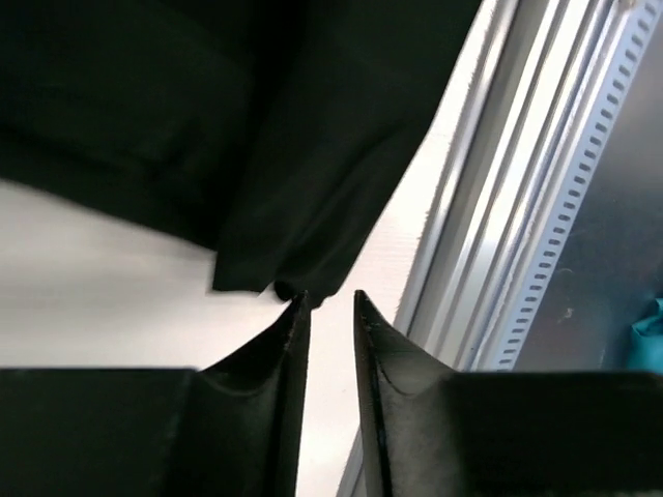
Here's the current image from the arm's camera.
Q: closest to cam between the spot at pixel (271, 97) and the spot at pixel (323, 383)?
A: spot at pixel (271, 97)
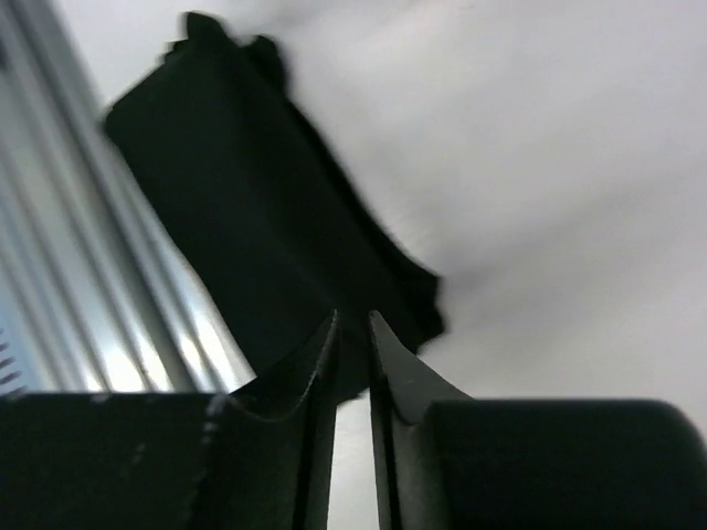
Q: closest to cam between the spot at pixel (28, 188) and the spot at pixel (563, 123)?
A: spot at pixel (563, 123)
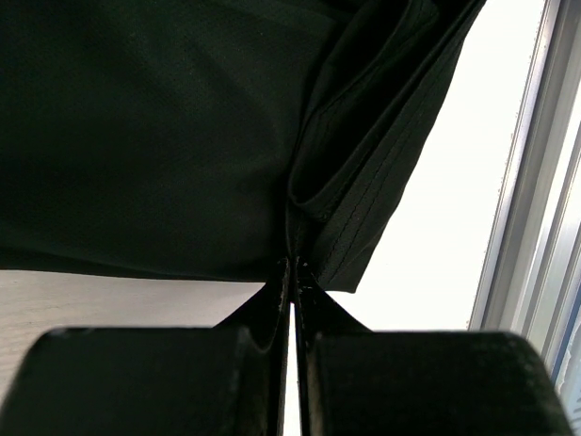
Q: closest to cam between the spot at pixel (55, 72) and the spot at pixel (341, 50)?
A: spot at pixel (55, 72)
